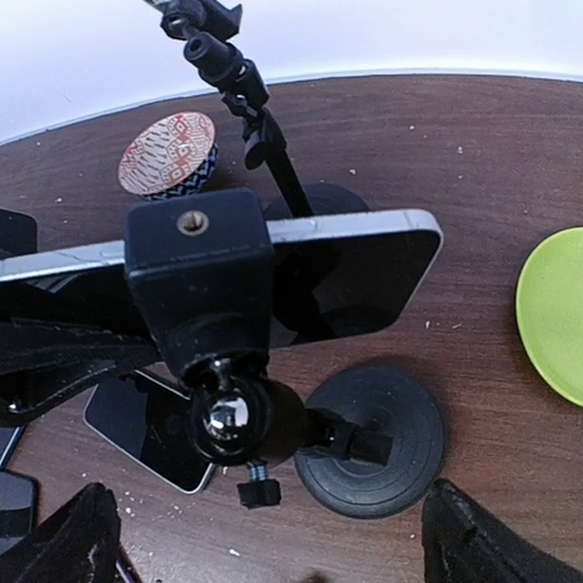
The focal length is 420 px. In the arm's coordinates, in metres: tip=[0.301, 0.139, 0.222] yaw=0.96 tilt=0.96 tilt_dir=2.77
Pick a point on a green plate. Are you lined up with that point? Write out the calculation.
Green plate: at (582, 282)
Spot straight below the gripper: (279, 507)
Offset right in the image ≈ 0.204 m
Offset up in the image ≈ 0.133 m
Image right, in the arm's axes = (cos(yaw), sin(yaw)) = (cos(0.96), sin(0.96)) = (0.574, 0.819)
Image up, in the arm's axes = (-sin(yaw), cos(yaw)) = (-0.819, 0.574)
Move = offset right × image right + offset up × image up = 0.204 × (0.574, 0.819) + 0.133 × (-0.819, 0.574) = (0.008, 0.243) m
Goal = tip + move = (0.301, 0.139) + (0.008, 0.243) = (0.309, 0.382) m
Length of the move = √(0.008² + 0.243²) = 0.243 m
Lined up (within 0.02 m)? 0.243 ≥ 0.02, so no
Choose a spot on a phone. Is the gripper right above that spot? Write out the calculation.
Phone: at (137, 411)
Spot straight below the gripper: (279, 507)
Offset right in the image ≈ -0.189 m
Offset up in the image ≈ 0.076 m
Image right, in the arm's axes = (cos(yaw), sin(yaw)) = (cos(0.96), sin(0.96)) = (0.574, 0.819)
Image up, in the arm's axes = (-sin(yaw), cos(yaw)) = (-0.819, 0.574)
Move = offset right × image right + offset up × image up = -0.189 × (0.574, 0.819) + 0.076 × (-0.819, 0.574) = (-0.171, -0.111) m
Goal = tip + move = (0.301, 0.139) + (-0.171, -0.111) = (0.130, 0.028) m
Length of the move = √((-0.171)² + (-0.111)²) = 0.204 m
Lined up (within 0.02 m)? 0.204 ≥ 0.02, so no
